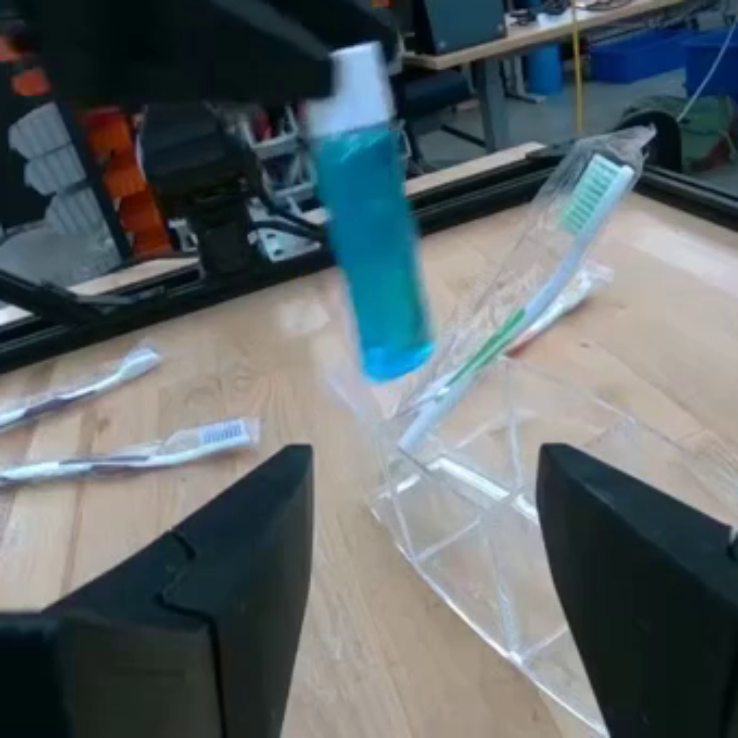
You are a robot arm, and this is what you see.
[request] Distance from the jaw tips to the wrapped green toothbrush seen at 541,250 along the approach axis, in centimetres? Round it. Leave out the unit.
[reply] 17
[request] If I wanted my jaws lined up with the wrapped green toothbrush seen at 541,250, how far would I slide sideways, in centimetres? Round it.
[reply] 6 to the right
